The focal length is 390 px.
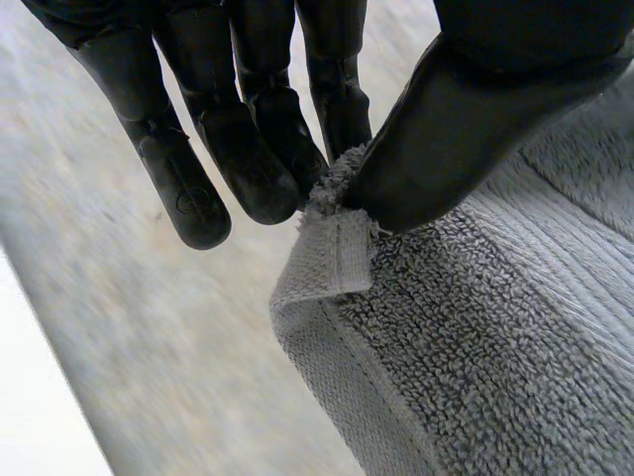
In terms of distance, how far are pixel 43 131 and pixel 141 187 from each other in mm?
142

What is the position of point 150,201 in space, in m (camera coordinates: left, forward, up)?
(0.217, 0.501, 0.051)

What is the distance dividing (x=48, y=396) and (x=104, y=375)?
7.6 centimetres

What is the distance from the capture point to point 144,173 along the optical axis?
502 millimetres

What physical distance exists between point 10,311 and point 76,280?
3.40 inches

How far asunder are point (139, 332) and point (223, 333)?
0.104 meters

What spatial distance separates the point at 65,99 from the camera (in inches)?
19.66

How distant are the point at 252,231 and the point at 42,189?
268mm

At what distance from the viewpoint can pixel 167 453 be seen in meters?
0.478

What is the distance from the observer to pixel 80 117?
50.0 centimetres

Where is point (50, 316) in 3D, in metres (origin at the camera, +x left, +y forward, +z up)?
(0.332, 0.477, -0.094)

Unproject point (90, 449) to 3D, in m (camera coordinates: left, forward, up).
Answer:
(0.281, 0.476, -0.258)

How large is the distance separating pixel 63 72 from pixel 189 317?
0.359 meters

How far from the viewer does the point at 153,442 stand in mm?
477

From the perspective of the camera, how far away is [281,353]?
0.505m

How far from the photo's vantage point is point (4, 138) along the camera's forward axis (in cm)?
48.7

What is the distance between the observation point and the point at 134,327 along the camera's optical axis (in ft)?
1.594

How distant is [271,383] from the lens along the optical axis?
50.0cm
